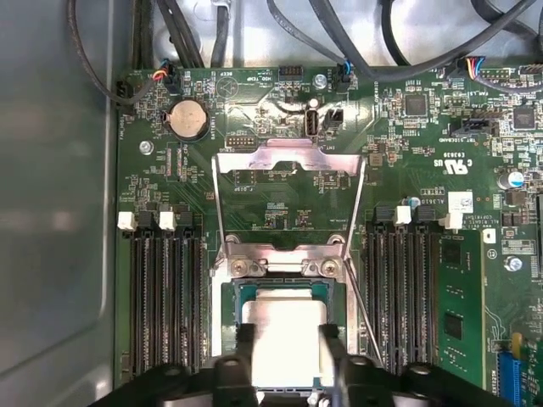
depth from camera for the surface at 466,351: 14.9 cm.
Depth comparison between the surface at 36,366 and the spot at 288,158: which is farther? The spot at 288,158.
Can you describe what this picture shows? A black gripper reaches over a green computer motherboard with a processor socket whose metal frame is raised, memory slots on both sides, a round coin battery and several cables along the top.
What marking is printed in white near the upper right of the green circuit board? There is a white UL-style certification logo printed on the board.
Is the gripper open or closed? The gripper looks open, with a gap between its two black fingers at the bottom of the picture.
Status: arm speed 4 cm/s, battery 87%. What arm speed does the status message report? 4 cm/s
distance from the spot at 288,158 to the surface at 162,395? 12.1 cm.
